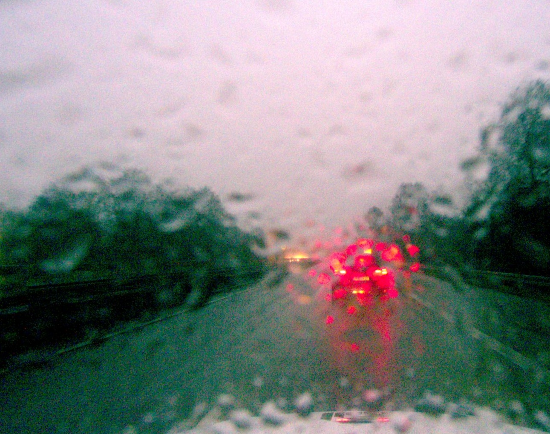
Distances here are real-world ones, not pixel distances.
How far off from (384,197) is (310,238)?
9.76 m

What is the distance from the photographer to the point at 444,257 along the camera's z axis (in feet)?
145

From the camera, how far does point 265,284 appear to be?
1883 inches

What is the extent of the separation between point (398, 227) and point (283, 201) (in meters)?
13.6

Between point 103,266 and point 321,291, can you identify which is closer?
point 321,291

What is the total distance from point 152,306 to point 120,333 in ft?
12.1

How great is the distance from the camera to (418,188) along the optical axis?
4545 cm

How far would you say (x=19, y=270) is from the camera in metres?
9.81

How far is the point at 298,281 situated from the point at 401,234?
43.3ft

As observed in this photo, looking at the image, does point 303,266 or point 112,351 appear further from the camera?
point 303,266

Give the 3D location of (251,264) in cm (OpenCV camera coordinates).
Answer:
(-224, 537, 4809)

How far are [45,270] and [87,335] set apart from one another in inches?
76.3

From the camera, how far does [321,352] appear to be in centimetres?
645

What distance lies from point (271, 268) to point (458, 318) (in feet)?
129

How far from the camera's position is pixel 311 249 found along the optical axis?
48000mm

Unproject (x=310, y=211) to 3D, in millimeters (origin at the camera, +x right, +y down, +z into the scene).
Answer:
(4440, -612, 48174)

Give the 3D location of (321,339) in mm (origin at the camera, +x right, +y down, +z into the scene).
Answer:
(882, 2209, 7360)

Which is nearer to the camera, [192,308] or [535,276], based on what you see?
[192,308]

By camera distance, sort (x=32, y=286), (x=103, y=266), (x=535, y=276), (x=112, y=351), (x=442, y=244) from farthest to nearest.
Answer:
(x=442, y=244), (x=535, y=276), (x=103, y=266), (x=32, y=286), (x=112, y=351)

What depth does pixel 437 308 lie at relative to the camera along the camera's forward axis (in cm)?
1103

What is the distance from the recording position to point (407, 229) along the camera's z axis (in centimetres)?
4593

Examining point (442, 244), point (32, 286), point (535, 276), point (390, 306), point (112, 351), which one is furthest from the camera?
point (442, 244)

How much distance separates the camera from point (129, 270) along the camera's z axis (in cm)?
1405
